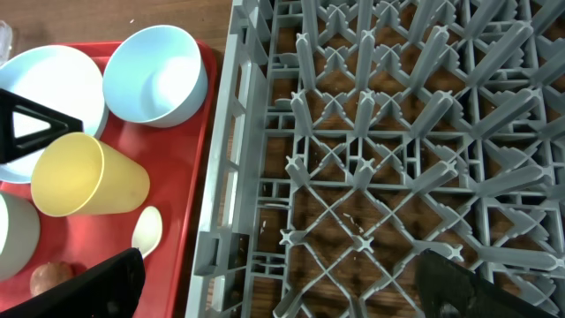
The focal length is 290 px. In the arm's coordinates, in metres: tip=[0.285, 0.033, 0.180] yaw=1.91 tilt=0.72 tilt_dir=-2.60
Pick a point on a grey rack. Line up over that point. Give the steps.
Grey rack: at (497, 27)
Going straight down, the gripper lands at: (313, 248)
Offset right in the image ~ 0.188 m
Offset up in the image ~ 0.211 m
Image right, in the arm's axes = (cos(yaw), sin(yaw)) = (cos(1.91), sin(1.91)) = (-0.333, 0.943)
Image up, in the arm's axes = (-sin(yaw), cos(yaw)) = (-0.943, -0.333)
Move = offset right * image right + offset up * image up = 0.188 * (-0.333, 0.943) + 0.211 * (-0.943, -0.333) = (-0.262, 0.107) m
New position = tip + move = (0.285, 0.033) + (-0.262, 0.107) = (0.023, 0.140) m
Length of the move = sqrt((-0.262)**2 + 0.107**2) = 0.283 m
Lined up before moving (within 0.02 m)? 0.283 >= 0.02, so no
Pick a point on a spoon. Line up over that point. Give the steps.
Spoon: at (147, 230)
Going straight down, the gripper lands at: (313, 248)
Offset right in the image ~ -0.181 m
Offset up in the image ~ 0.015 m
Image right, in the arm's axes = (cos(yaw), sin(yaw)) = (cos(1.91), sin(1.91)) = (-0.333, 0.943)
Image up, in the arm's axes = (-sin(yaw), cos(yaw)) = (-0.943, -0.333)
Move = offset right * image right + offset up * image up = -0.181 * (-0.333, 0.943) + 0.015 * (-0.943, -0.333) = (0.046, -0.176) m
New position = tip + move = (0.285, 0.033) + (0.046, -0.176) = (0.331, -0.143) m
Length of the move = sqrt(0.046**2 + (-0.176)**2) = 0.182 m
Lined up before moving (within 0.02 m)? 0.182 >= 0.02, so no
